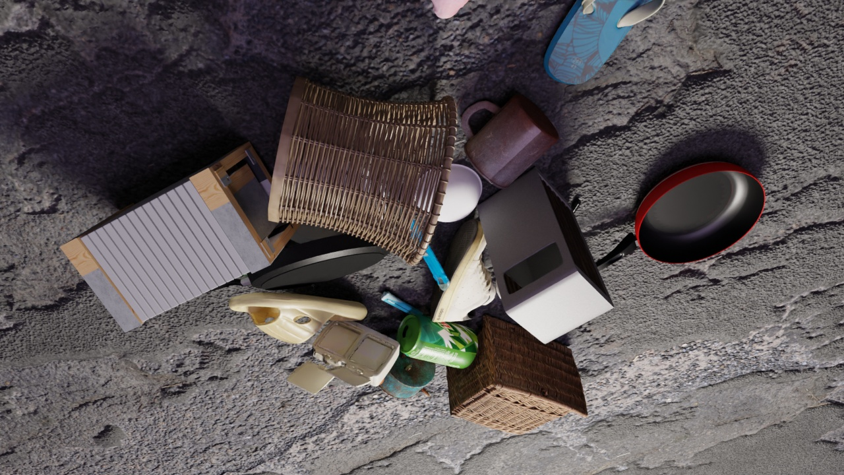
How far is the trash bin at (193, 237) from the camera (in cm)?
84.9
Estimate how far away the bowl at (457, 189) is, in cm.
95.3
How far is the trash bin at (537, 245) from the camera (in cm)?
92.3
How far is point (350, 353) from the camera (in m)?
1.04
